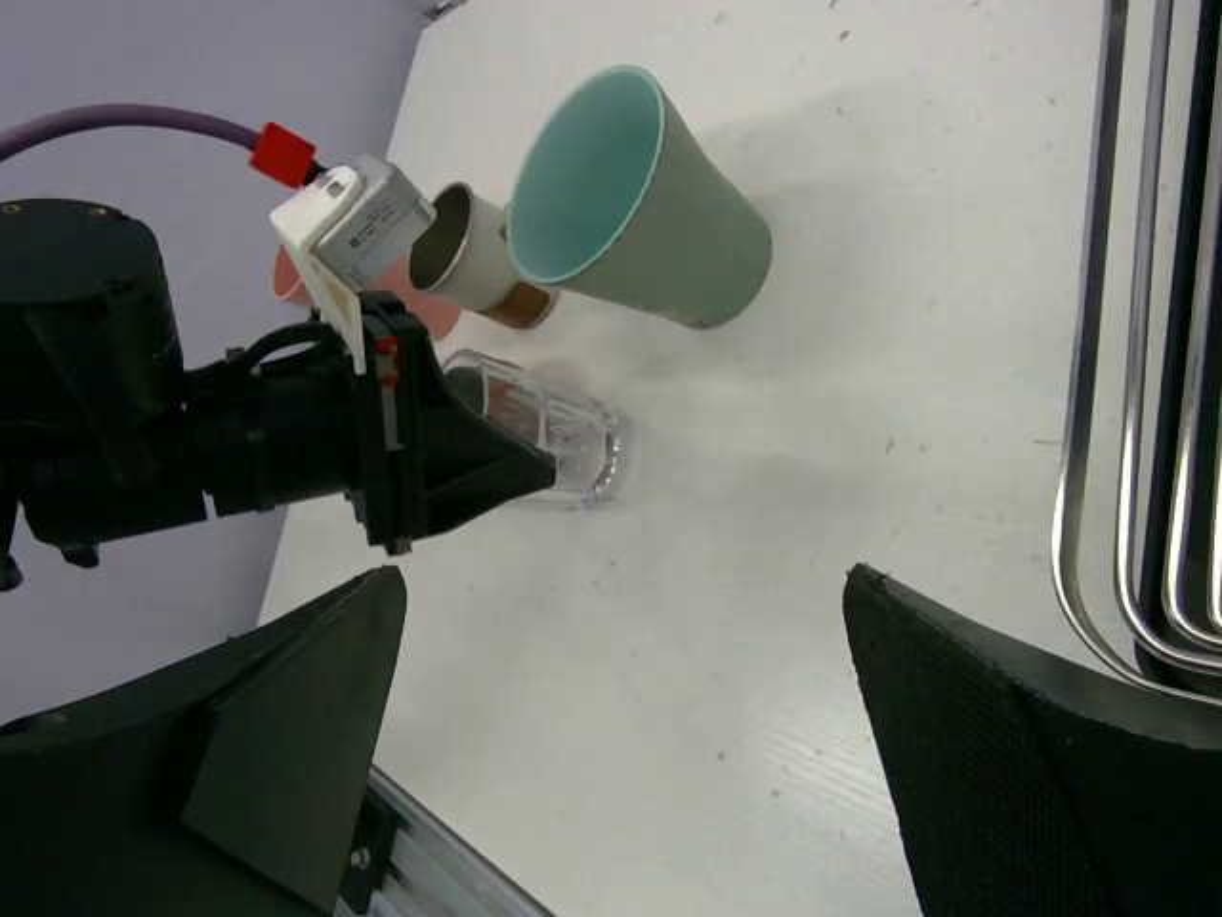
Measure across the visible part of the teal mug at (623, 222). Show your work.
Actual size ≈ 13.0 cm
Endpoints: (547, 123), (705, 327)
Apparent size = sqrt((705 - 547)^2 + (327 - 123)^2) = 258 px
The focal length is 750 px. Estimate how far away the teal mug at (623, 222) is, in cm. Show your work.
Distance from the camera = focal length * actual size / apparent size = 750 * 13.0 / 258 = 37.8 cm
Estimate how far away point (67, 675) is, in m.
0.688
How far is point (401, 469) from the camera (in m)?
0.306
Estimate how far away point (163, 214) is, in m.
0.700
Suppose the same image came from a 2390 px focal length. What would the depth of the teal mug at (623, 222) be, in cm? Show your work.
Distance from the camera = focal length * actual size / apparent size = 2390 * 13.0 / 258 = 120.4 cm
